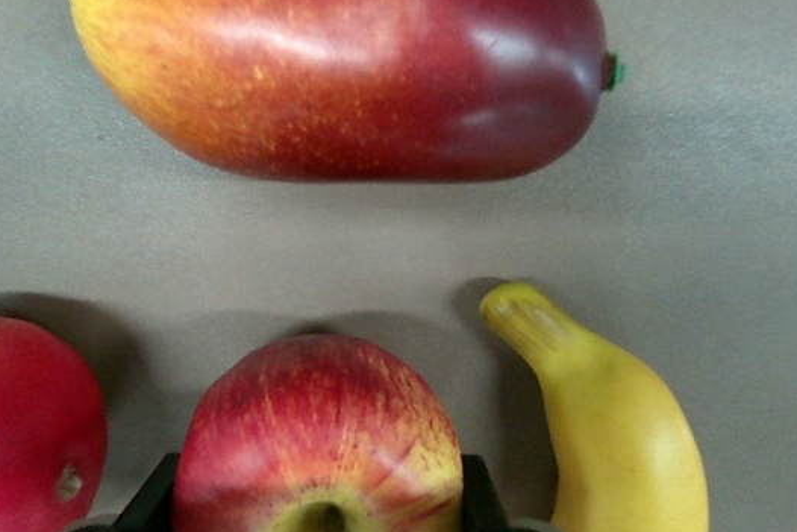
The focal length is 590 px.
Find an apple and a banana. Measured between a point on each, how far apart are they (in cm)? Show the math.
Apple: pixel (318, 491), depth ≈ 12.1 cm
Banana: pixel (632, 487), depth ≈ 15.6 cm
Difference in the image plane ≈ 8.2 cm
Depth difference = 15.6 − 12.1 = 3.5 cm
Distance = √(difference in the image plane² + depth difference²) = √(8.2² + 3.5²) = 8.9 cm
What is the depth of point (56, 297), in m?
0.180
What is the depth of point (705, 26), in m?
0.164
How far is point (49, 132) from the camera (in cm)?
16.9
